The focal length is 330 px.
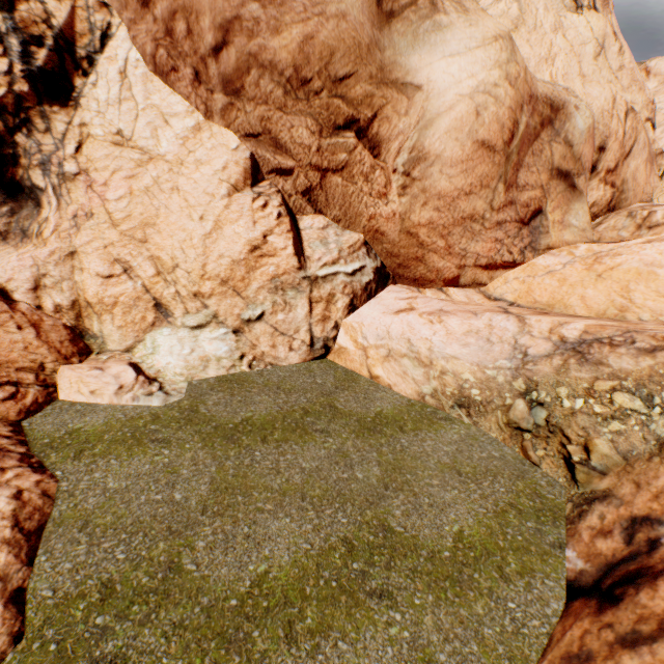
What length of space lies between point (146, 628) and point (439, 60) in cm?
1310

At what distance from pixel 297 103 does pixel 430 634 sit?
38.2ft

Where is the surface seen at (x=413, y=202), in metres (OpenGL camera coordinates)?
(2.45, 3.88, -9.98)

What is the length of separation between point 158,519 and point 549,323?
8172 mm

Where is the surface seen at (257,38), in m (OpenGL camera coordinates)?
(-2.00, 7.92, -8.97)

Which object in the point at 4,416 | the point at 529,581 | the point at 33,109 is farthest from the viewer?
the point at 33,109

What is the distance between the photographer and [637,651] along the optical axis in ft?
10.6

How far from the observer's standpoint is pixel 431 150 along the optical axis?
9.41m

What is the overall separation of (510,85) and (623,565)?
10.9 m

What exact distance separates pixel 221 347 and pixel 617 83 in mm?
18950

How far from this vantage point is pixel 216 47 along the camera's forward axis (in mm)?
9117

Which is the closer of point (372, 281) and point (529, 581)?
point (529, 581)

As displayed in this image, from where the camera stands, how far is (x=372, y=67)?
9234 mm

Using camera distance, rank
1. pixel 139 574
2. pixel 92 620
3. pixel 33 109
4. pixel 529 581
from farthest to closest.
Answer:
pixel 33 109, pixel 529 581, pixel 139 574, pixel 92 620

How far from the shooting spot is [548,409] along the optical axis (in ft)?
21.4

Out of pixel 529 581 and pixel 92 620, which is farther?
pixel 529 581

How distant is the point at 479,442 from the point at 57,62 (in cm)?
1487

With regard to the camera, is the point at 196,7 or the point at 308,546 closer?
the point at 308,546

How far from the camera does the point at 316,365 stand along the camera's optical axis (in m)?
9.38

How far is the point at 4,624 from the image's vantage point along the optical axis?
340 cm

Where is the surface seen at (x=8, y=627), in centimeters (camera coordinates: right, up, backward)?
(-331, -302, -340)

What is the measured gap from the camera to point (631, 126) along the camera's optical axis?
13.1 m

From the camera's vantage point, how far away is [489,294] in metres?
11.4
